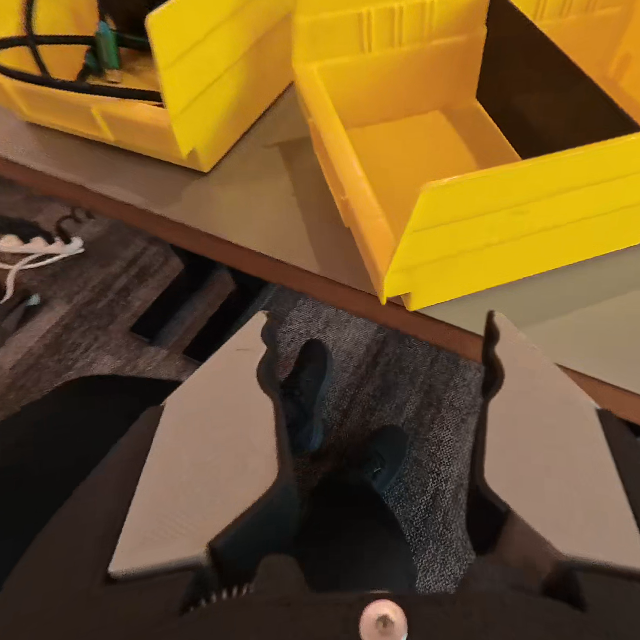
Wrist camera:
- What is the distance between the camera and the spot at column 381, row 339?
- 109.7 cm.
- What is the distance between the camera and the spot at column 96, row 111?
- 30.6 cm.
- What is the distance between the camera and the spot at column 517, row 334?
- 10.9 cm.
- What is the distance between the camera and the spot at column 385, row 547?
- 36.8 cm.
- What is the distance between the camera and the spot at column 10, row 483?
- 42.0 cm.
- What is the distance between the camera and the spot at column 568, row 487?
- 6.4 cm.
